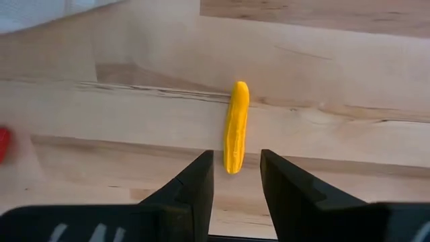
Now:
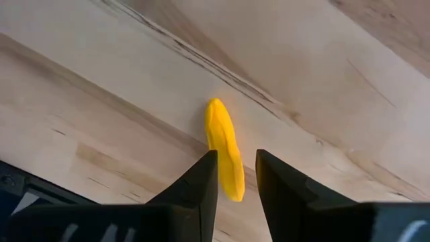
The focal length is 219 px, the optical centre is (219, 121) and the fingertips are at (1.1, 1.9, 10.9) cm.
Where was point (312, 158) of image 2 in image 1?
[295, 125]
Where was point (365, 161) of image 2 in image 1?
[338, 108]
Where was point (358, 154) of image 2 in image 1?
[329, 105]
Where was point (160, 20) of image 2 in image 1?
[144, 82]
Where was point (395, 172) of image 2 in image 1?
[366, 105]
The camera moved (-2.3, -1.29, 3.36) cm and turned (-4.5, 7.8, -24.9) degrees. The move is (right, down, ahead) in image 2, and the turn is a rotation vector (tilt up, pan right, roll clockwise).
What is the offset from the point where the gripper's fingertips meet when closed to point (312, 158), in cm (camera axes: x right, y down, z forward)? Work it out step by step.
Same point in image 1: (295, 125)
Lens distortion: small
Corrected for the turn = (295, 125) rotated by (4.5, -7.8, 24.9) degrees = (259, 133)
Parallax in x = 259 − 312 = -53 px
Pixels from centre = 259 − 219 = 40 px
Depth = (focal length × move right − pixels from centre × move ahead) ÷ parallax = (219 × (-2.3) − 40 × 3.36) ÷ (-53) = (-503.7 − 134.4) ÷ (-53) = -638.1 ÷ (-53) = 12.0 cm
Right of the camera = (x − centre x) × depth ÷ focal length = (312 − 219) × 12.0 ÷ 219 = 5.1 cm
Down from the camera = (y − centre y) × depth ÷ focal length = (158 − 121) × 12.0 ÷ 219 = 2.0 cm
Offset = (right, down, depth) − fingertips = (5.1, 2.0, 12.0) − (1.1, 1.9, 10.9) = (4.0, 0.1, 1.1) cm
If I closed now, would that point be between the fingertips? maybe
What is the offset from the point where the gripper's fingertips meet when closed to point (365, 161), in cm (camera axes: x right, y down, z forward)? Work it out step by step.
Same point in image 1: (338, 108)
Lens distortion: small
Corrected for the turn = (338, 108) rotated by (4.5, -7.8, 24.9) degrees = (301, 135)
Parallax in x = 301 − 365 = -64 px
Pixels from centre = 301 − 219 = 82 px
Depth = (focal length × move right − pixels from centre × move ahead) ÷ parallax = (219 × (-2.3) − 82 × 3.36) ÷ (-64) = (-503.7 − 275.52) ÷ (-64) = -779.22 ÷ (-64) = 12.2 cm
Right of the camera = (x − centre x) × depth ÷ focal length = (365 − 219) × 12.2 ÷ 219 = 8.1 cm
Down from the camera = (y − centre y) × depth ÷ focal length = (161 − 121) × 12.2 ÷ 219 = 2.2 cm
Offset = (right, down, depth) − fingertips = (8.1, 2.2, 12.2) − (1.1, 1.9, 10.9) = (7.0, 0.3, 1.3) cm
If I closed now, would that point be between the fingertips? no
